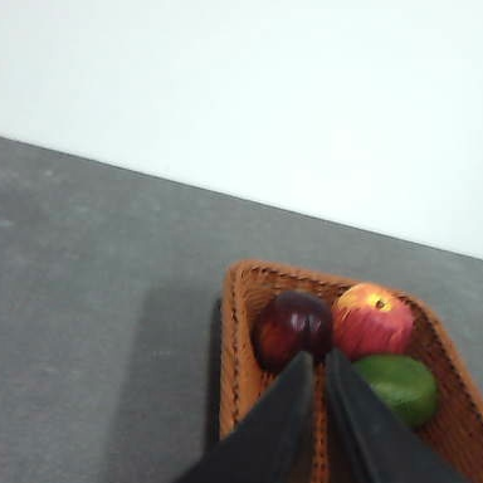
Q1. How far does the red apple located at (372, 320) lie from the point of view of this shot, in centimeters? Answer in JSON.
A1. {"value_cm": 45.0}

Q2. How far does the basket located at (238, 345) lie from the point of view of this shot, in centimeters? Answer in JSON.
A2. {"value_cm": 38.5}

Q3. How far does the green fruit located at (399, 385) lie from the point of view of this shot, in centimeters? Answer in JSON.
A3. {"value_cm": 41.1}

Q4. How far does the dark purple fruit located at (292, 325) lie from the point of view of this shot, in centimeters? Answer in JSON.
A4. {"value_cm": 43.2}

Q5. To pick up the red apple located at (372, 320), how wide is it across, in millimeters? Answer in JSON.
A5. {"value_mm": 68}

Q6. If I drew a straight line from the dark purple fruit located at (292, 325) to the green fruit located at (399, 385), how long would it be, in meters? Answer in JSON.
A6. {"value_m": 0.090}

